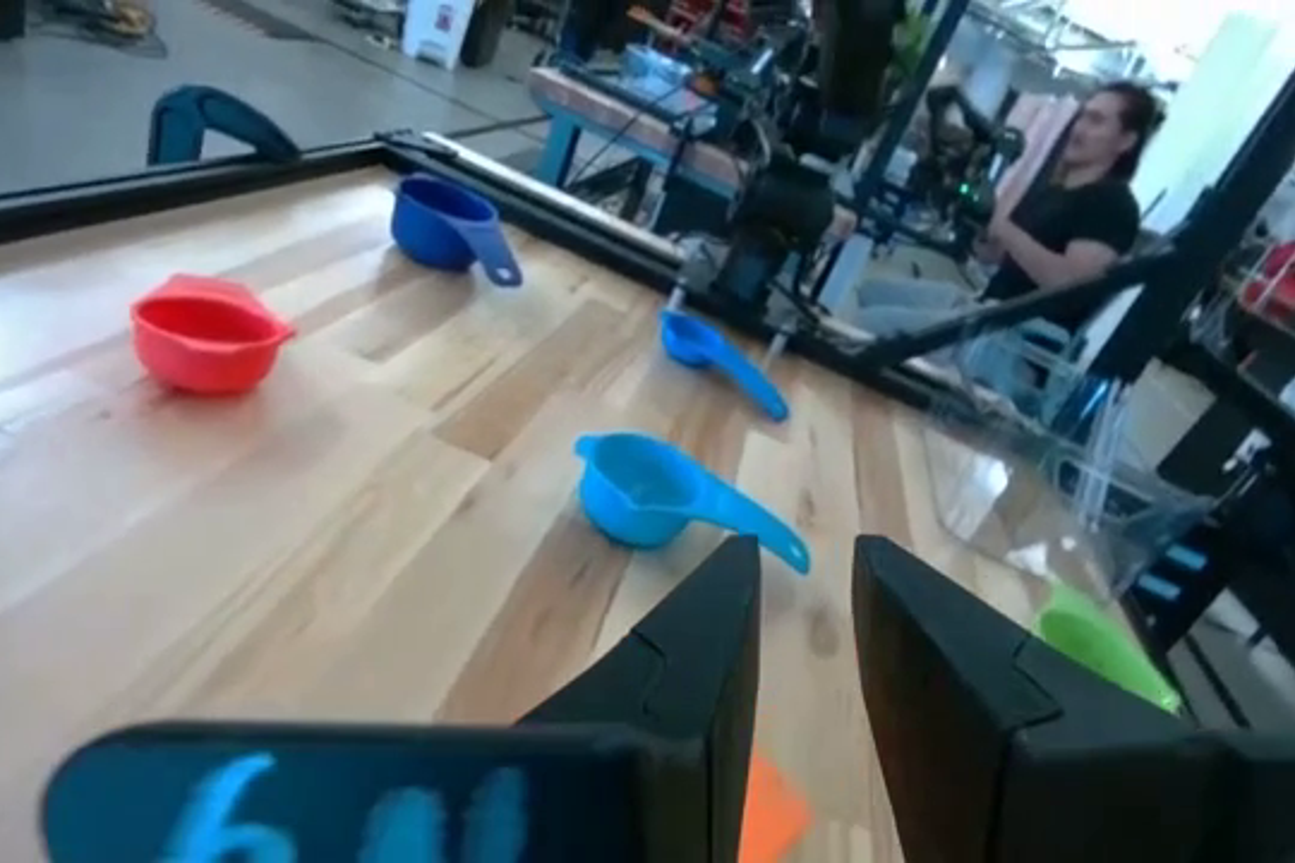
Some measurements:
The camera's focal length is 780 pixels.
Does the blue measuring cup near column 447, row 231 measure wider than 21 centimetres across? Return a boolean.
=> false
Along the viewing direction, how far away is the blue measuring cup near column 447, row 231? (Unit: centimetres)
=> around 56.9 centimetres
